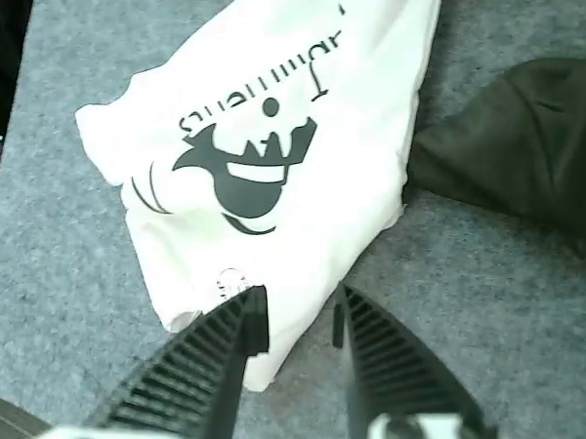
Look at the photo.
How far back from the lens is the white shirt at [275, 154]?
(1) 123 millimetres
(2) 231 millimetres
2

I wonder if the spot at [188, 273] is further away from the camera than the spot at [502, 101].
(1) Yes
(2) No
1

Estimate the real-world distance between the white shirt at [275, 154] and the spot at [318, 165].
(1) 24 millimetres
(2) 13 millimetres
1

Is the spot at [125, 108] farther from the camera than the spot at [426, 36], or is it the other way around?
(1) the spot at [426, 36]
(2) the spot at [125, 108]
2

The spot at [426, 36] to the spot at [502, 101], how far?
(1) 181 millimetres
(2) 92 millimetres
(3) 47 millimetres
3

What depth would a depth sensor at the camera report for the spot at [319, 82]?
(1) 145 millimetres
(2) 234 millimetres
2

What depth would a depth sensor at the camera report for the spot at [318, 165]?
(1) 337 millimetres
(2) 222 millimetres
(3) 512 millimetres
(4) 777 millimetres
2

Check: the spot at [252, 179] nearer than 100 millimetres to camera?
(1) No
(2) Yes
1

